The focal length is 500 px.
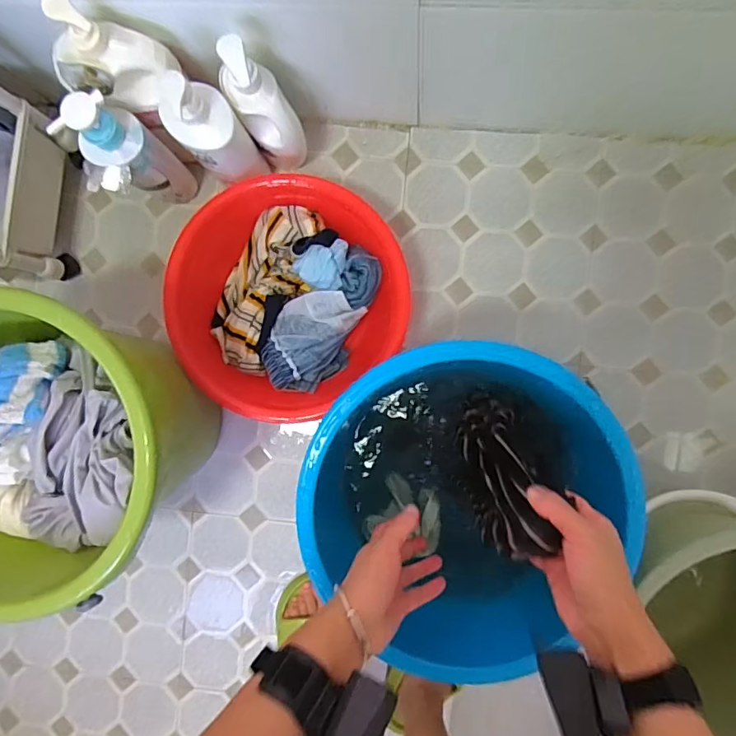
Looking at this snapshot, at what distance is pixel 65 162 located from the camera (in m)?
0.753

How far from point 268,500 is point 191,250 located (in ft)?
1.330

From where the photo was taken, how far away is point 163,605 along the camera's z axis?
84.0 centimetres

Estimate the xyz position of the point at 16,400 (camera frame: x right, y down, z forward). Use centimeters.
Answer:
(-38.4, 3.6, 54.6)

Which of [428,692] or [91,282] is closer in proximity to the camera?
[428,692]

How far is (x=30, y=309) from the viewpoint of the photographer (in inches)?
19.78

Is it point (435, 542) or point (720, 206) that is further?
point (720, 206)

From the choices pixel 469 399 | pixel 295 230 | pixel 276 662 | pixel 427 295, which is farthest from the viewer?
pixel 427 295

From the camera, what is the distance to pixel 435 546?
608mm

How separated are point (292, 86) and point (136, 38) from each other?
0.628ft

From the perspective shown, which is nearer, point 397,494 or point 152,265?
point 397,494

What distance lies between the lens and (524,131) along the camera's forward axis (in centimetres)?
76.8

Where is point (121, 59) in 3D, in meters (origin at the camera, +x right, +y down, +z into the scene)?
(-0.278, -0.348, 0.563)

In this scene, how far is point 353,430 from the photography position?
0.599 m

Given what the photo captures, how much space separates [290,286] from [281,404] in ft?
0.602

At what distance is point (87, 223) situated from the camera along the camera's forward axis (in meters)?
0.818

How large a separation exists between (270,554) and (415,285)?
501 millimetres

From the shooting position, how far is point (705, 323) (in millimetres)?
752

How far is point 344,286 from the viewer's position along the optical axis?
720mm

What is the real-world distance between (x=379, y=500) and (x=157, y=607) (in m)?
0.484

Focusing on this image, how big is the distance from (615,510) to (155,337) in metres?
0.683

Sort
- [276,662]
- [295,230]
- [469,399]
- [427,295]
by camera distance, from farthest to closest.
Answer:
1. [427,295]
2. [295,230]
3. [469,399]
4. [276,662]

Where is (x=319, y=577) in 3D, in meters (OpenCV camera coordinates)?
(-0.049, 0.214, 0.511)
